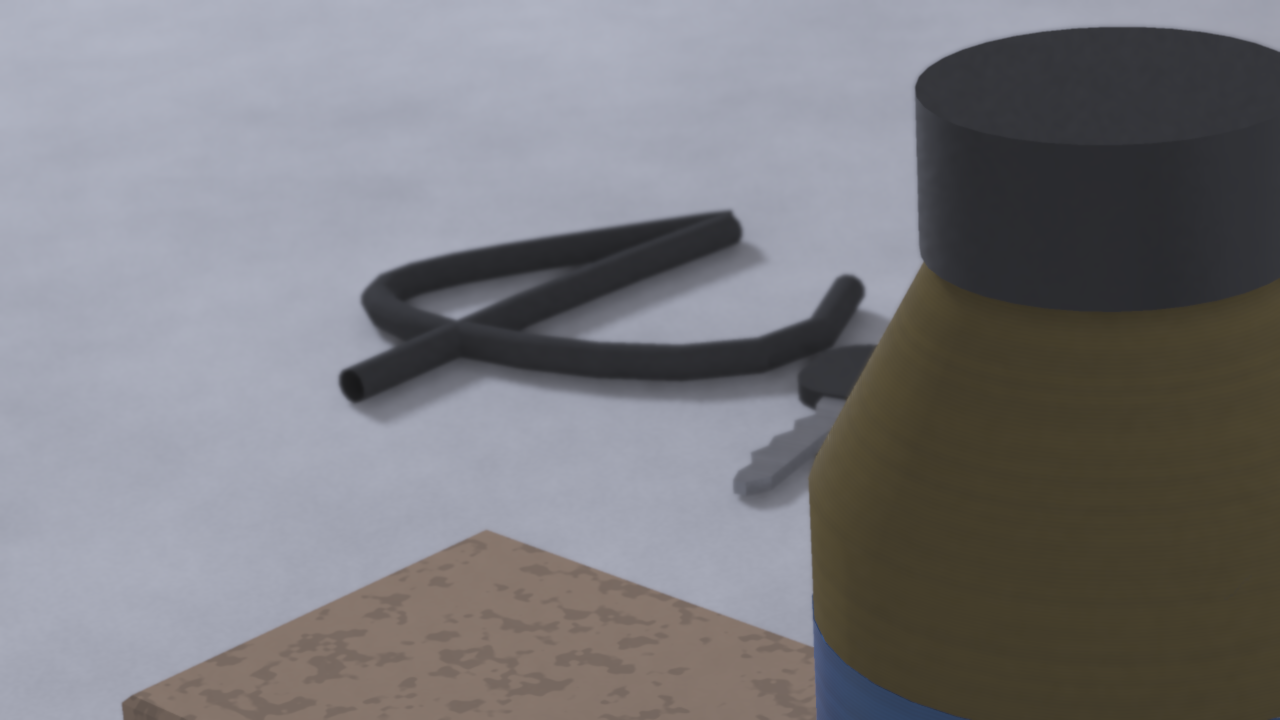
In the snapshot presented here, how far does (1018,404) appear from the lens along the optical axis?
0.871ft

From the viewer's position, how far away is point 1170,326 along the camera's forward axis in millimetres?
264

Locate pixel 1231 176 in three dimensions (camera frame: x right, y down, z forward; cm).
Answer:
(4.3, -1.3, 26.1)

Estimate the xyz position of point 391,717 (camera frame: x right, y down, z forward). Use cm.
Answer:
(-2.4, 3.5, 34.4)

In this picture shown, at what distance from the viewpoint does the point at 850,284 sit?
1.715 ft

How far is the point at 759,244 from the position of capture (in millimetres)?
556

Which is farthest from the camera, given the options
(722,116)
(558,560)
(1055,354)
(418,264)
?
(722,116)

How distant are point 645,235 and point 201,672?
0.678ft

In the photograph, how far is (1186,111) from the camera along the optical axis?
264 mm

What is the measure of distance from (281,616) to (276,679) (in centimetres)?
8.8

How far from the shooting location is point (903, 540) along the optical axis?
0.27 m

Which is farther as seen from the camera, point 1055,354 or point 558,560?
point 558,560

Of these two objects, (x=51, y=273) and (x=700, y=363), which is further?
(x=51, y=273)

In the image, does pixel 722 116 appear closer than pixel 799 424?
No

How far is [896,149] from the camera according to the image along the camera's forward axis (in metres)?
0.59

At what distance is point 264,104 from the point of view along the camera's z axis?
2.093ft

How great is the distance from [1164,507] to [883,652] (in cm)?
2.6

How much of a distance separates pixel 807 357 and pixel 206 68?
0.19 m

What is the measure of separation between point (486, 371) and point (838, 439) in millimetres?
233

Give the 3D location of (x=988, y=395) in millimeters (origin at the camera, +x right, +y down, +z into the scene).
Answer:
(26, 3, 267)

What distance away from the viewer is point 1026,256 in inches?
10.38

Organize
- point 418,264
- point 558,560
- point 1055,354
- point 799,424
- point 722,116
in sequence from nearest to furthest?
point 1055,354 < point 558,560 < point 799,424 < point 418,264 < point 722,116

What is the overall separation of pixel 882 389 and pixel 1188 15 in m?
0.40
